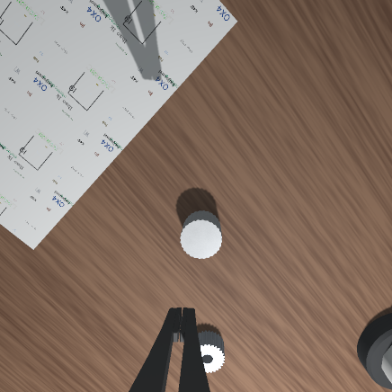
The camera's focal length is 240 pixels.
> Is the cap @ (201,235) less than 0.1 metres from the camera? (Y/N)
N
> Assess if pixel (128,15) is at a larger distance from the camera than pixel (330,337). (Y/N)
N
> Camera distance of the gear @ (213,348)?
0.256 metres
